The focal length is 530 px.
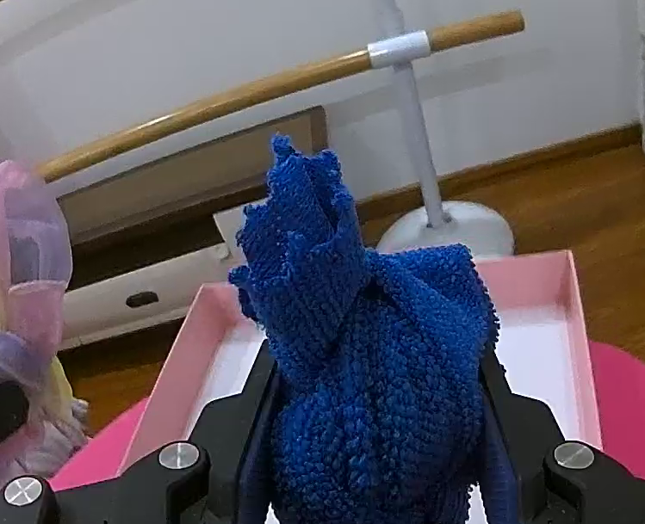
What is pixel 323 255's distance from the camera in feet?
0.302

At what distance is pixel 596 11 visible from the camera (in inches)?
49.84

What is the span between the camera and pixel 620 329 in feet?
3.610

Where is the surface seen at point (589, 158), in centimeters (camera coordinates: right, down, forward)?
(88.7, -33.7, 158.9)

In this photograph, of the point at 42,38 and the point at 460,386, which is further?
the point at 42,38

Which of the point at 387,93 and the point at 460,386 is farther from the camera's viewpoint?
the point at 387,93

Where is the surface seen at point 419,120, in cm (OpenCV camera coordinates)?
(22.4, -32.9, 118.8)

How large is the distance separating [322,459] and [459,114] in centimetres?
153.8

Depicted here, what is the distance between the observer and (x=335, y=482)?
8.4 cm

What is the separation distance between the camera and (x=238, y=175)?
126.8 centimetres

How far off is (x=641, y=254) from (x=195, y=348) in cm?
125.7

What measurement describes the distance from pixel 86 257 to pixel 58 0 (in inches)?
28.42

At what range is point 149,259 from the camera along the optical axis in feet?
4.366

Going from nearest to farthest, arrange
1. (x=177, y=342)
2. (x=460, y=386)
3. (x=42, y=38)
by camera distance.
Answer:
(x=460, y=386) → (x=177, y=342) → (x=42, y=38)

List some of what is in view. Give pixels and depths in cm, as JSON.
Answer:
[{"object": "pink box", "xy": [578, 348], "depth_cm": 31.6}, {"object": "blue knit", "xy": [380, 409], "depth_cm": 8.6}]

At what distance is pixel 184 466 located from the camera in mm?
77

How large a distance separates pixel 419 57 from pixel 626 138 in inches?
38.76

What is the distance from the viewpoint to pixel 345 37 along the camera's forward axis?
131.6 cm
